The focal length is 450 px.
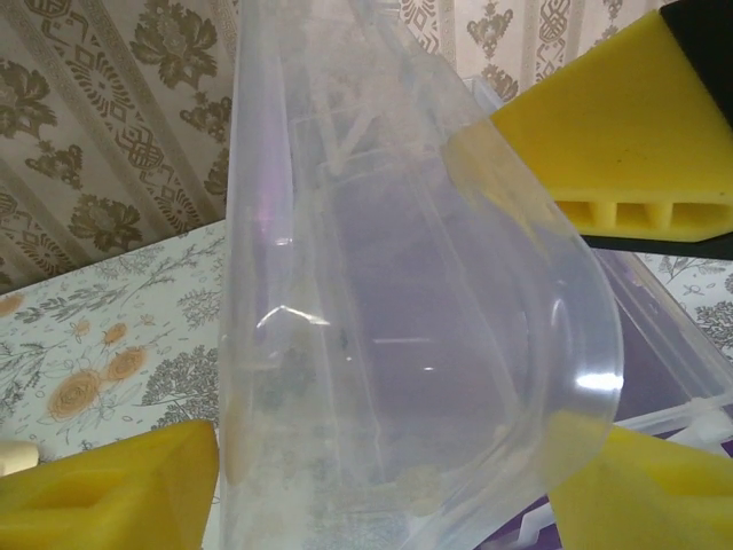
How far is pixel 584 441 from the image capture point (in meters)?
0.076

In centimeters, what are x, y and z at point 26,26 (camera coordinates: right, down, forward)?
(-25.5, -18.4, 32.9)

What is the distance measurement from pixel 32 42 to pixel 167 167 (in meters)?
0.133

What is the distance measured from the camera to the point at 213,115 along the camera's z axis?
410mm

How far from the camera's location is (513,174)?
10.1cm

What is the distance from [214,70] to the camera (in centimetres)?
38.6

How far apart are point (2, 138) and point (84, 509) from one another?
17.26 inches

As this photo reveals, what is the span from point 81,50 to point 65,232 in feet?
0.597

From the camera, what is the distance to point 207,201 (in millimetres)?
467

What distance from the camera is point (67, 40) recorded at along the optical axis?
1.118 ft

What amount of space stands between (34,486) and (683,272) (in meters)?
0.376

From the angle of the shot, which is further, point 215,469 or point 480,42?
point 480,42

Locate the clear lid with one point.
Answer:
(401, 287)

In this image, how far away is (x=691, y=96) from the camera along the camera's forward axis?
8.8cm

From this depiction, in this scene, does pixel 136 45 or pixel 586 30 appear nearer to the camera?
pixel 136 45

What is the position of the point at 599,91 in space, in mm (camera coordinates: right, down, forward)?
(51, -41, 98)

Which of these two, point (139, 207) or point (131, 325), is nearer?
point (131, 325)

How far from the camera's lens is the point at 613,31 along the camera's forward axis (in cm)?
47.4
